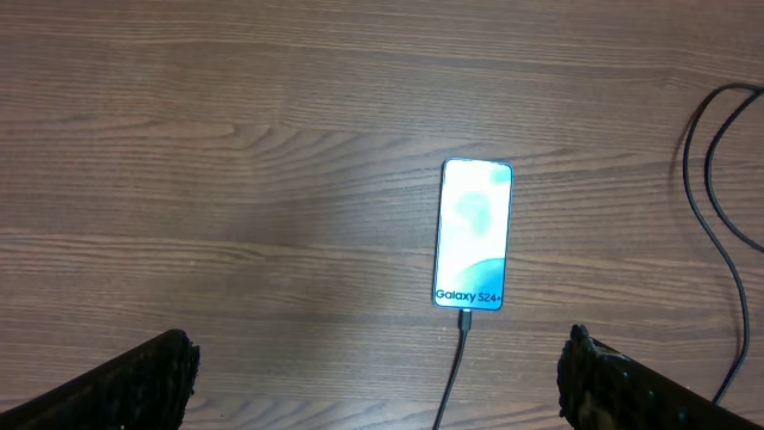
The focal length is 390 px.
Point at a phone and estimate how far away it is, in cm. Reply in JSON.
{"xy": [475, 191], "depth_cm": 41.3}
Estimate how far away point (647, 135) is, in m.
0.44
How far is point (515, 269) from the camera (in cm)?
42.3
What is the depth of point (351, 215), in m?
0.41
